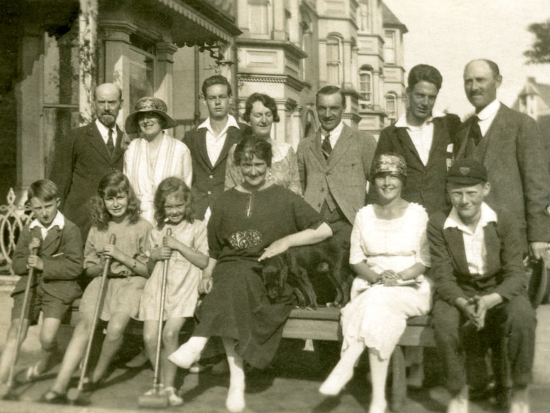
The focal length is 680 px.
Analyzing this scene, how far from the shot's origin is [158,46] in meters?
10.5

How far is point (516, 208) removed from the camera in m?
4.49

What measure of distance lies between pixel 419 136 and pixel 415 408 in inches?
74.9

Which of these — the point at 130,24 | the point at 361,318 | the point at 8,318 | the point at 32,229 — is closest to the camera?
the point at 361,318

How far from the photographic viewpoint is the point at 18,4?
10.00 m

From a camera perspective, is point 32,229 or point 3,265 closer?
point 32,229

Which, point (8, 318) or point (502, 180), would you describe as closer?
point (502, 180)

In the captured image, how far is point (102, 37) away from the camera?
29.3ft

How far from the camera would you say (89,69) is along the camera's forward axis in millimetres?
7437

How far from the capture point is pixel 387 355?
413 centimetres

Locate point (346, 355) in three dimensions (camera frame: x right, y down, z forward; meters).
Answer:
(0.44, 0.92, 4.16)

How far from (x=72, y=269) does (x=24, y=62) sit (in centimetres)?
629

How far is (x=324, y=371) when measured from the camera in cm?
548

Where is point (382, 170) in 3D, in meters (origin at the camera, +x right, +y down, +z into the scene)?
(0.71, -0.24, 4.48)

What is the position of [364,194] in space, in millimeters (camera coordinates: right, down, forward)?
(695, -97, 5270)

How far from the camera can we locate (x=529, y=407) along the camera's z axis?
14.4 ft

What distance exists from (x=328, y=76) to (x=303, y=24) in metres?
3.44

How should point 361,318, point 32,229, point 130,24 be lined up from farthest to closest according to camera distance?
point 130,24 > point 32,229 > point 361,318

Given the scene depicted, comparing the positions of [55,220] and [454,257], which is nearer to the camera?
[454,257]

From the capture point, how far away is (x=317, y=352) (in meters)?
5.47

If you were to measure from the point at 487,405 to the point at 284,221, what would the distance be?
5.98ft

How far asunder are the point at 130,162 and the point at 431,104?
7.75 ft

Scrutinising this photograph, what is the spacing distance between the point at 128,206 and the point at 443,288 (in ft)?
7.71
